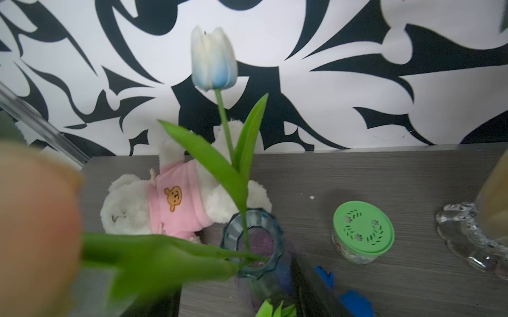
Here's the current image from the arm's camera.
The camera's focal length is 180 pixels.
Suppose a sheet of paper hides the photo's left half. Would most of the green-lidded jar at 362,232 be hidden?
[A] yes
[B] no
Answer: B
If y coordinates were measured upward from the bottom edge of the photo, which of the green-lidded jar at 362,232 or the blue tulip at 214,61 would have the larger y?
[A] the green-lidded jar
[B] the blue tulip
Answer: B
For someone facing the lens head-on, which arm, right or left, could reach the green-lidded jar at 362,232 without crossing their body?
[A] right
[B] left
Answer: B
